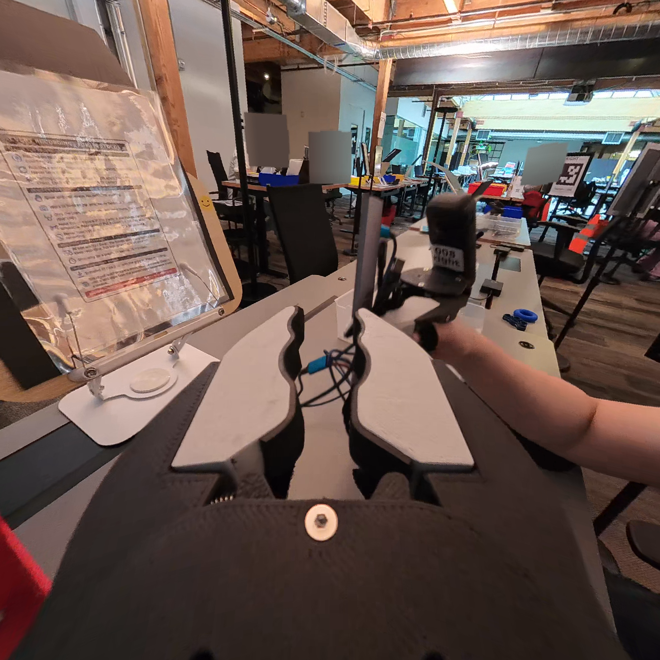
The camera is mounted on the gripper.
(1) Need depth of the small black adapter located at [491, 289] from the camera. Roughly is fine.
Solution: 104 cm
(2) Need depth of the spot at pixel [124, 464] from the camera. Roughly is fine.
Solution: 6 cm
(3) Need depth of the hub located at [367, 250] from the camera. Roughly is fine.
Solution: 23 cm
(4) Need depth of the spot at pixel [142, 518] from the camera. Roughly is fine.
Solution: 5 cm
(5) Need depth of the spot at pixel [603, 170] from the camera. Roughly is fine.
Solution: 492 cm
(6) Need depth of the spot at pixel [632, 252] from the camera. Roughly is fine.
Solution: 337 cm
